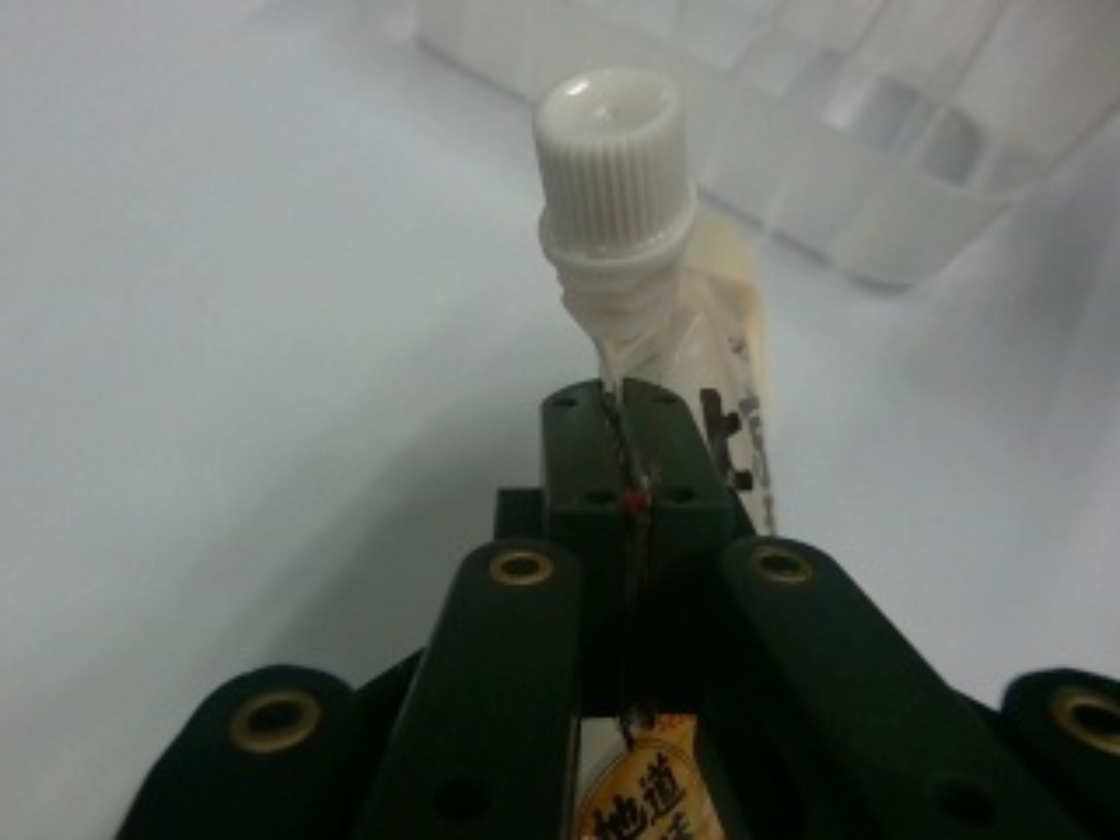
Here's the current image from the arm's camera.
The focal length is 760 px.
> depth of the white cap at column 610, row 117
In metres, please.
0.088 m.
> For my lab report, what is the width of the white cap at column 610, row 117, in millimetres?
17 mm.
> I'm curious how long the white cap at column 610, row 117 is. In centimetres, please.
2.4 cm.
